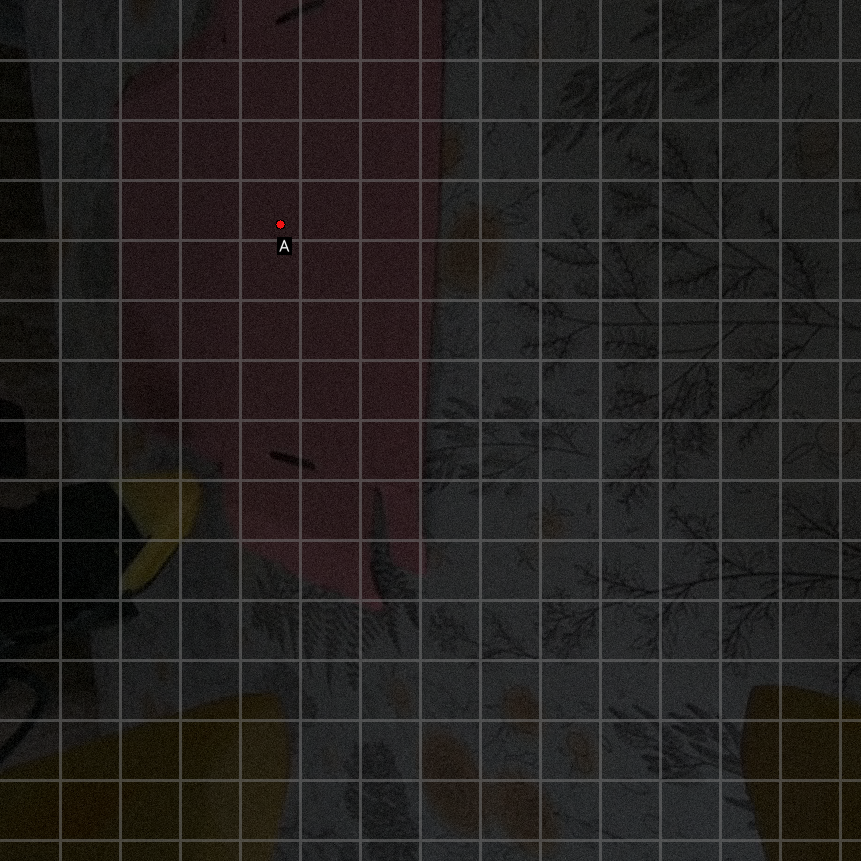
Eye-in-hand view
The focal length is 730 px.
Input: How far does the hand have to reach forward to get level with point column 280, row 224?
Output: 27.8 cm.
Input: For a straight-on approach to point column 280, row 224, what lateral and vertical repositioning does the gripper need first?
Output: Left: 10.3 cm and up: 2.3 cm.
